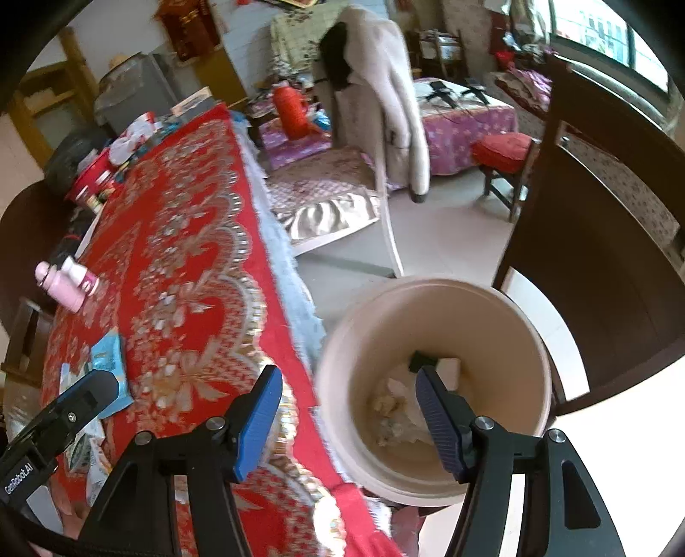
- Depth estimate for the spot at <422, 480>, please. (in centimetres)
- 27.1 centimetres
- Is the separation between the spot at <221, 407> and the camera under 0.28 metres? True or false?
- true
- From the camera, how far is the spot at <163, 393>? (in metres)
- 0.231 metres
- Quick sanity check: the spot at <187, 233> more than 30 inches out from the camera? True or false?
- false
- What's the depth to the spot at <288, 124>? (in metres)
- 1.062 metres
